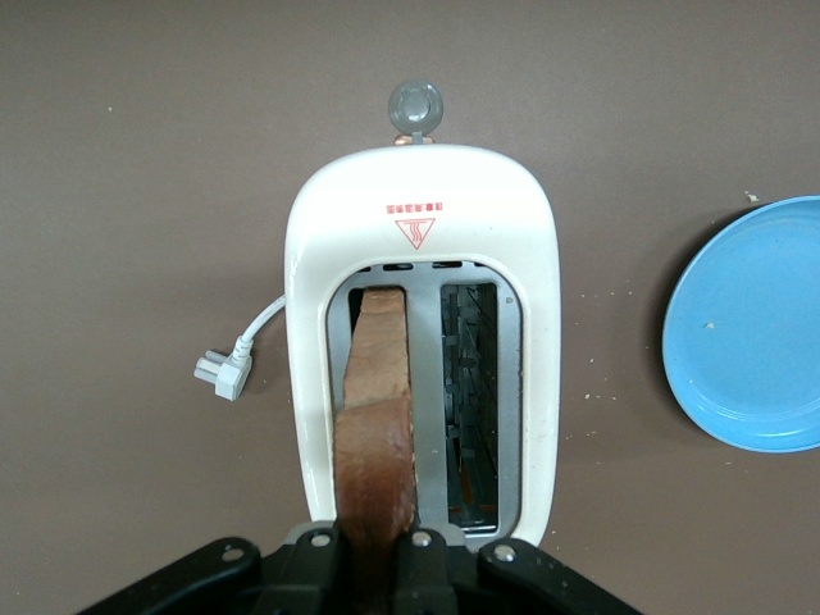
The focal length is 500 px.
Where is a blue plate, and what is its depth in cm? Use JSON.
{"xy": [741, 327], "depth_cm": 38.6}
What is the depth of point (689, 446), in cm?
41.4
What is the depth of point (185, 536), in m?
0.427
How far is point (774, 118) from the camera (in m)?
0.357
